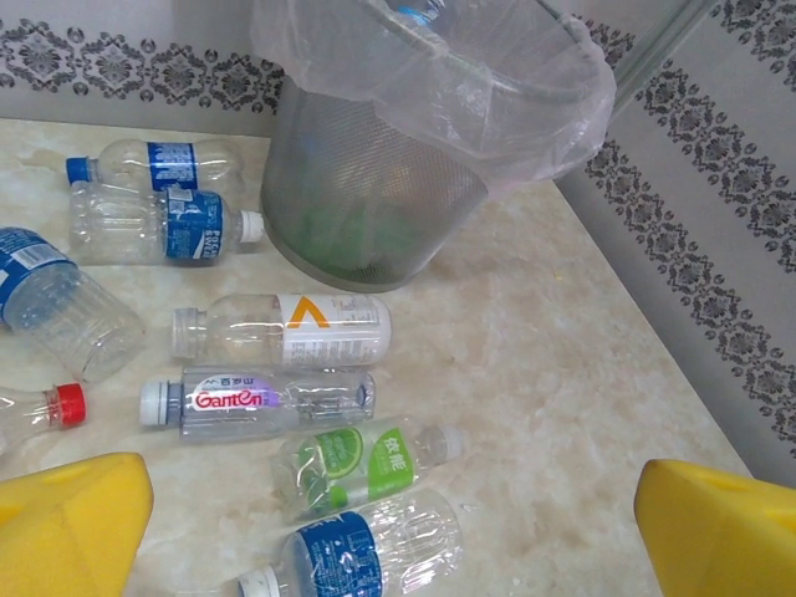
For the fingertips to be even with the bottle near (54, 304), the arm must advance 0.249 meters.
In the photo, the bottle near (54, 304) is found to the left of the gripper.
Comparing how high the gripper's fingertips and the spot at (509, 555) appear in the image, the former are higher.
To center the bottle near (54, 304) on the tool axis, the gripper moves 0.250 meters left and 0.085 meters down.
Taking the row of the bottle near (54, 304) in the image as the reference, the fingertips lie below it.
